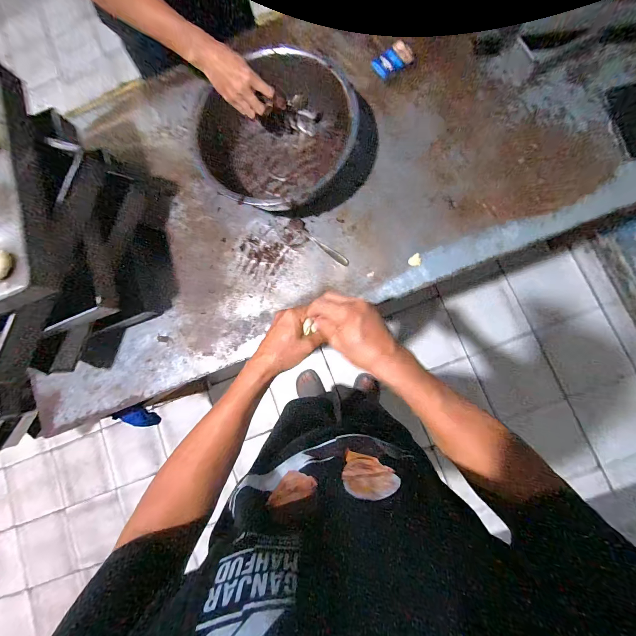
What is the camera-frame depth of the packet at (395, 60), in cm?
69.8
